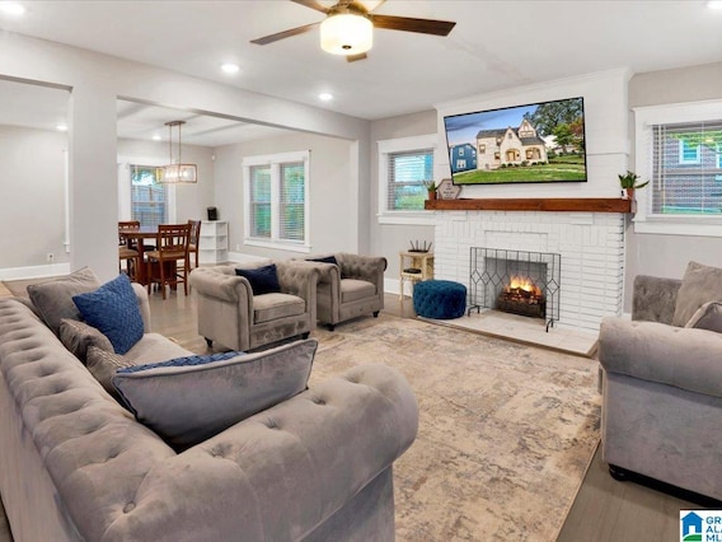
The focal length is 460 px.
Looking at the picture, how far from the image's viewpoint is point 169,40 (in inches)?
149

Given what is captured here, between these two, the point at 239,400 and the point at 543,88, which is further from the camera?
the point at 543,88

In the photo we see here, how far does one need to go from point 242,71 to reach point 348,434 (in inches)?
172

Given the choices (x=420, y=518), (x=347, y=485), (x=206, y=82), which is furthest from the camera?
(x=206, y=82)

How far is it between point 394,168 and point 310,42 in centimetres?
327

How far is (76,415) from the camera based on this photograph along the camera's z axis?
41.6 inches

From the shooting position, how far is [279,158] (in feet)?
28.7

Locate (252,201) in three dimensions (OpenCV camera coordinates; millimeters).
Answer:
(-2293, -1461, 9672)

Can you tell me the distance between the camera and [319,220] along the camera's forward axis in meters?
8.04

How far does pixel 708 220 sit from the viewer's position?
4.44 m

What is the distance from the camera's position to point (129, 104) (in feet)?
20.1

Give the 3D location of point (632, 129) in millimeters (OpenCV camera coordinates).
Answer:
(2756, -1440, 4715)

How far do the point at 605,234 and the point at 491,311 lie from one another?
5.25 ft

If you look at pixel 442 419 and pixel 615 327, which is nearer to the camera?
pixel 615 327

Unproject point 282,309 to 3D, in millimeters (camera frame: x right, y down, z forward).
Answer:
(-716, 355, 4205)

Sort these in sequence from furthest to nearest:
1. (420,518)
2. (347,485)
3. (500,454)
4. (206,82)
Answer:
(206,82), (500,454), (420,518), (347,485)

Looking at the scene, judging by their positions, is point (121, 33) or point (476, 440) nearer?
point (476, 440)

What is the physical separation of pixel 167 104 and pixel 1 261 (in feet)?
17.8

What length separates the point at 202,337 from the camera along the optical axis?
457 centimetres

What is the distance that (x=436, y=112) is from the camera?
6238mm

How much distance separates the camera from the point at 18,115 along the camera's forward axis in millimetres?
6762

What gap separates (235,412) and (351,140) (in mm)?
6161

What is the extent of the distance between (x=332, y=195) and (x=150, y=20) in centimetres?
453
